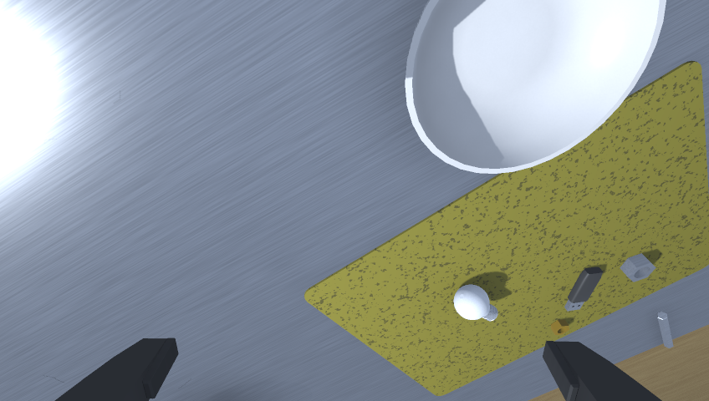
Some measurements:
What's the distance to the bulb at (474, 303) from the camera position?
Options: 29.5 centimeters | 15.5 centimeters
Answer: 29.5 centimeters
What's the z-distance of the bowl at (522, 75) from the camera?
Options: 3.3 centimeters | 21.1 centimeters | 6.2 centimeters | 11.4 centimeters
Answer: 21.1 centimeters
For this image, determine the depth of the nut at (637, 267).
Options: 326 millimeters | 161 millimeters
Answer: 326 millimeters
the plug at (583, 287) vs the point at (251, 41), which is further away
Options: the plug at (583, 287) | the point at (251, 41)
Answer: the plug at (583, 287)
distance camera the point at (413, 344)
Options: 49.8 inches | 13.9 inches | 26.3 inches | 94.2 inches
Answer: 13.9 inches
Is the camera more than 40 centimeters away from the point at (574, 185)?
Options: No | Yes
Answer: No
